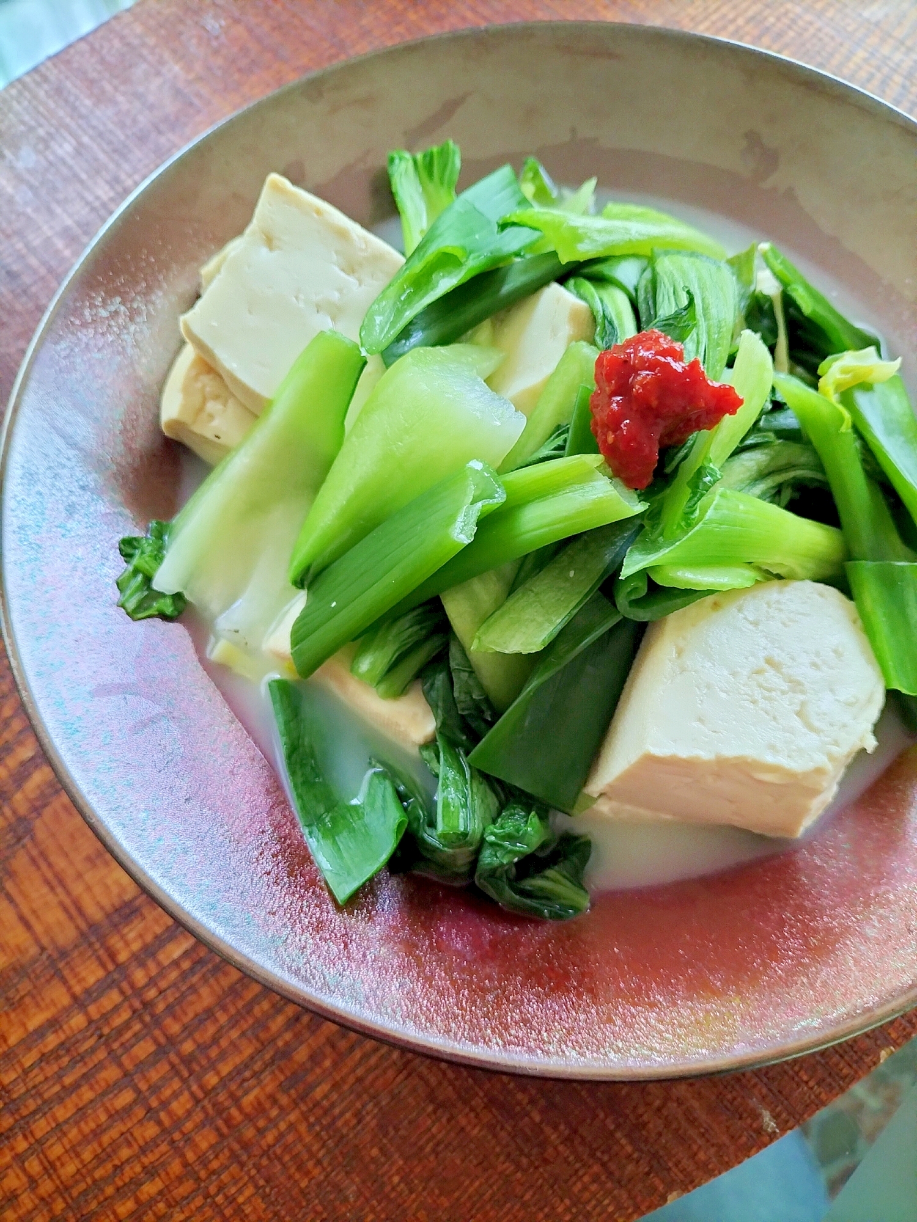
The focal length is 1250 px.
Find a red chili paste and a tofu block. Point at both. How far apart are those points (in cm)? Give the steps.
Red chili paste: pixel (651, 403), depth ≈ 24.5 cm
Tofu block: pixel (741, 711), depth ≈ 25.7 cm
Difference in the image plane ≈ 6.5 cm
Depth difference = 25.7 - 24.5 = 1.2 cm
Straight-line distance = √(difference in the image plane² + depth difference²) = √(6.5² + 1.2²) = 6.6 cm
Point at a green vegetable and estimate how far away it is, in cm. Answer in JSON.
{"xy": [261, 495], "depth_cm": 28.9}
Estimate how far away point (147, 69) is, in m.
0.349
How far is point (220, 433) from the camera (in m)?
0.298
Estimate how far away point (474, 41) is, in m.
0.314
